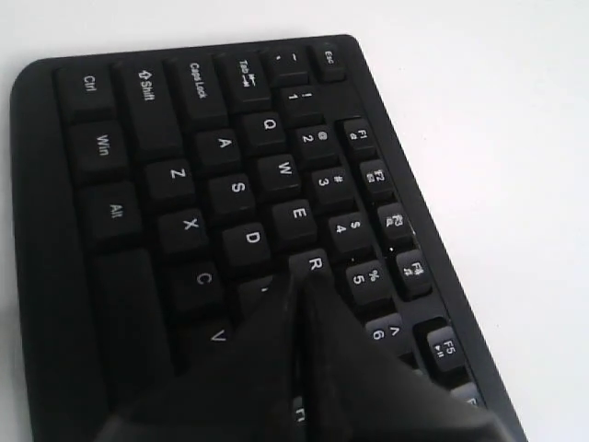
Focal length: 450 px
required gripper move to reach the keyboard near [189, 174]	3.8 cm left / 2.8 cm up / 5.2 cm forward.
